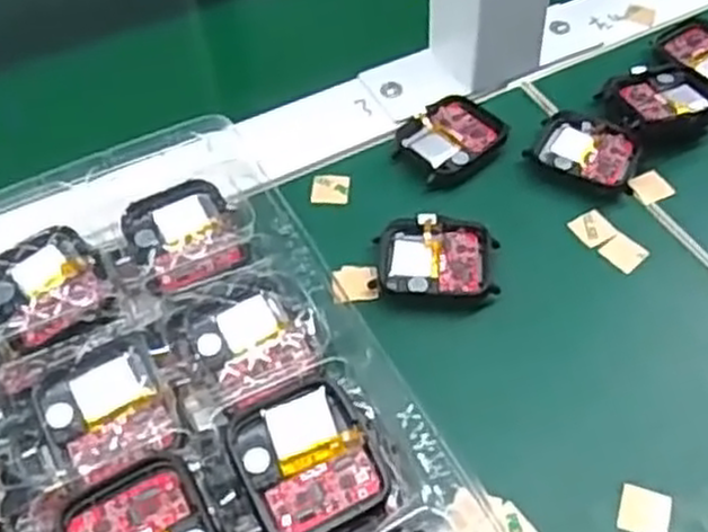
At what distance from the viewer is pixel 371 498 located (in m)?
0.24

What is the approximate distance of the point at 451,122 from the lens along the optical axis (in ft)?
1.24

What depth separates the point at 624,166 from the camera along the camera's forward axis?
35.5 cm

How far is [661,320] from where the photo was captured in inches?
12.55

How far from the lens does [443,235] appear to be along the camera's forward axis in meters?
0.34

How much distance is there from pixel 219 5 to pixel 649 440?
669 millimetres

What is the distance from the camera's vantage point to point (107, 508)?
0.794 feet

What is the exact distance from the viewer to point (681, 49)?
1.326 ft

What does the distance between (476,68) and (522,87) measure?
0.03 meters

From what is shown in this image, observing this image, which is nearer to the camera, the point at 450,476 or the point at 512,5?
the point at 450,476

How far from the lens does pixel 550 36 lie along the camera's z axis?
16.47 inches

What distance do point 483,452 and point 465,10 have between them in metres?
0.19

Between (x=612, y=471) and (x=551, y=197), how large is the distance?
0.392 feet

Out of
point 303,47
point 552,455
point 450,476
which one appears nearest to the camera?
point 450,476

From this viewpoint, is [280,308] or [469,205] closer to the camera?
[280,308]

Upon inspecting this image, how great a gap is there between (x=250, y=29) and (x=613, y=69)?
533 mm

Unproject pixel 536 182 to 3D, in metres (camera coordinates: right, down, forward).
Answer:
(0.077, -0.036, 0.358)

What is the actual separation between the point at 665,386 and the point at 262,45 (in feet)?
2.17

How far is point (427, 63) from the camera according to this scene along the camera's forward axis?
0.41 meters

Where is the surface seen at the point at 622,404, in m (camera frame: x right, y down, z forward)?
(0.094, 0.048, 0.298)

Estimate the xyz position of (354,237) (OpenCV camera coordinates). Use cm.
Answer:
(0.0, -1.2, 35.2)

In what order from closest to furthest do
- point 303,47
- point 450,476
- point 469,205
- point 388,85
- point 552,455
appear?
point 450,476, point 552,455, point 469,205, point 388,85, point 303,47

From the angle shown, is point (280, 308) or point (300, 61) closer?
point (280, 308)
